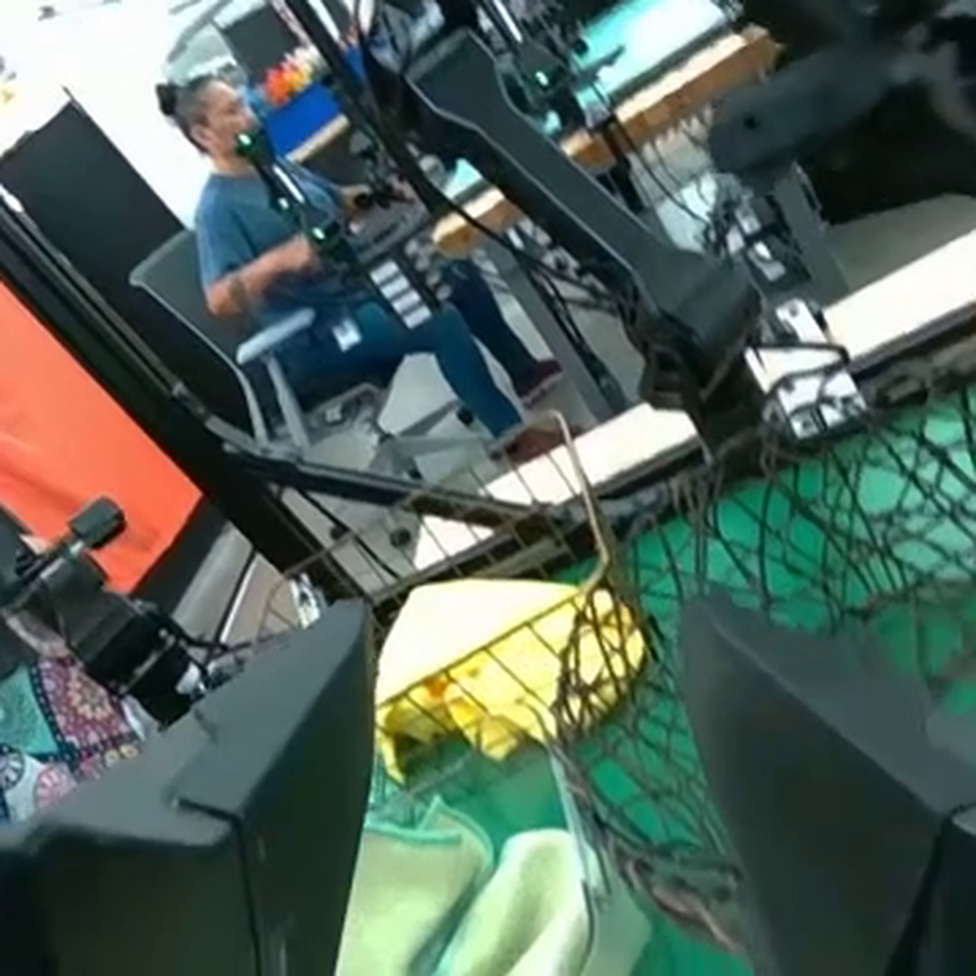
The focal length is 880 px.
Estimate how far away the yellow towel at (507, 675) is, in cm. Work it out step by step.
True size ~ 10.9 cm
Edge pixels: (487, 581), (521, 740)
Size in pixels = sqrt((521 - 487)**2 + (740 - 581)**2) = 163 px
Depth = focal length * true size / size in pixels = 880 * 10.9 / 163 = 58.8 cm
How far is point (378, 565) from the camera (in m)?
0.791
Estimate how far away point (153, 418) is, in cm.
66.1
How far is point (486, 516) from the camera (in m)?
0.732
